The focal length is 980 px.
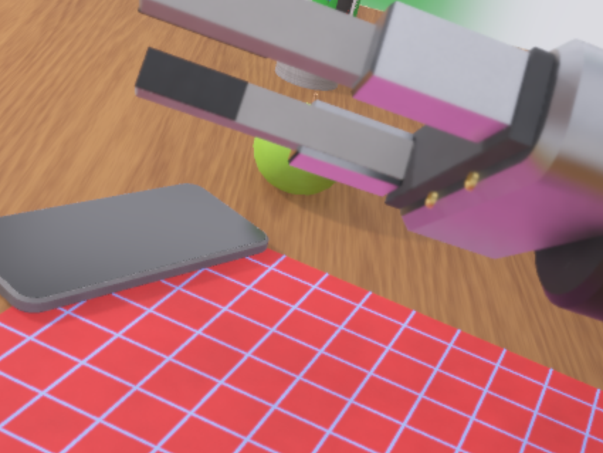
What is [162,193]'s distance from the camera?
574mm

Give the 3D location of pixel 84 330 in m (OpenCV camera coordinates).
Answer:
(-0.097, 0.047, 0.459)

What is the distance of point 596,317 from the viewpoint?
265 mm

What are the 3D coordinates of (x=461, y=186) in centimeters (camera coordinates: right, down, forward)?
(4.2, -1.0, 25.5)

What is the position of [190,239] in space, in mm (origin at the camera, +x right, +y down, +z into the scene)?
(-59, 7, 536)

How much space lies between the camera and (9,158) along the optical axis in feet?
1.937

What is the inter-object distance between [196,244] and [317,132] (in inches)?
9.81

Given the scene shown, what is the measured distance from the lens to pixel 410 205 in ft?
0.999

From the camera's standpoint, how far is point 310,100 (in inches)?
31.42

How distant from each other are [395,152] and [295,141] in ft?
0.100

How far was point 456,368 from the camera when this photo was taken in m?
0.498

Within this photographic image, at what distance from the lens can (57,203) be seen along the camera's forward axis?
557 mm

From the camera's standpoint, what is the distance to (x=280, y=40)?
21.3 cm

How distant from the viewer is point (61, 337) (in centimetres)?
45.0
